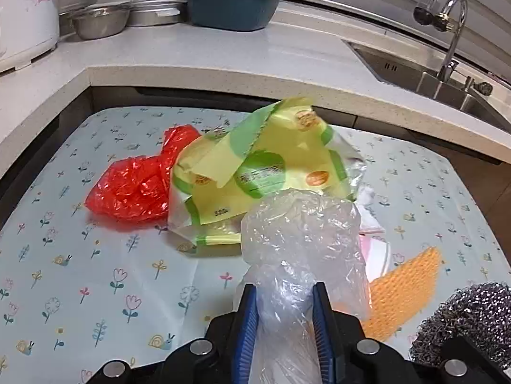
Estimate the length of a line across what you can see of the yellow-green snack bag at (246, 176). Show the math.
Real span ≈ 15.8 cm
Endpoints: (169, 206), (343, 139)
Span in the image = √((343 − 169)² + (206 − 139)²) = 186 px
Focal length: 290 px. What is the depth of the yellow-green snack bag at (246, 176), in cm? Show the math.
Depth = focal length × real span ÷ span in the image = 290 × 15.8 ÷ 186 = 24.6 cm
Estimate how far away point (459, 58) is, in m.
0.933
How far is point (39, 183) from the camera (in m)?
0.284
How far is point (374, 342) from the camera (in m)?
0.078
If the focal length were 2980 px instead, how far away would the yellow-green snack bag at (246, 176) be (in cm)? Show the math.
Depth = focal length × real span ÷ span in the image = 2980 × 15.8 ÷ 186 = 253.1 cm
